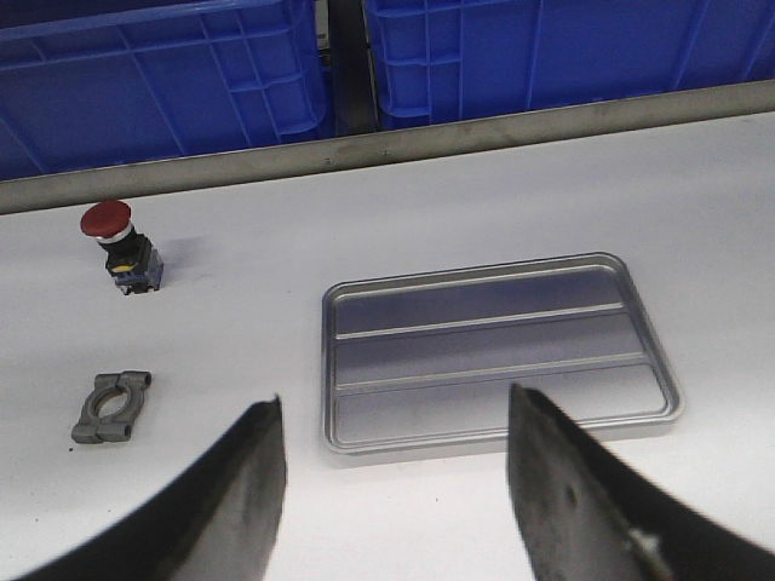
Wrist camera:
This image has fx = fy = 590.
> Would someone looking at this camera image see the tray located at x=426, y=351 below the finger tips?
No.
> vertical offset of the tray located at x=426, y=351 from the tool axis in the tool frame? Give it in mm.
Go 132 millimeters down.
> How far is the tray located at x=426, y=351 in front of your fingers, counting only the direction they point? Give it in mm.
288 millimeters ahead.
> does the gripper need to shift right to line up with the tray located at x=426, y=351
Yes
